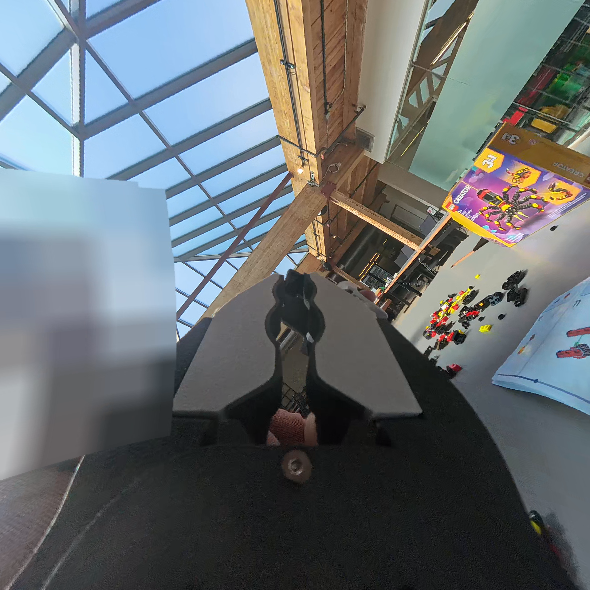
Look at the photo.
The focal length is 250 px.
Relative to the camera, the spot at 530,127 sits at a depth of 11.2 ft.
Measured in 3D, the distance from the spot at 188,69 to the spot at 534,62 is 14.1 ft.
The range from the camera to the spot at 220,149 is 15.4 ft.
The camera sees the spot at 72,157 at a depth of 11.7 ft.
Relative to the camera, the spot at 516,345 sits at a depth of 0.8 ft.
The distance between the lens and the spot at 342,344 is 0.3 ft.
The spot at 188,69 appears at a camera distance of 11.3 ft.
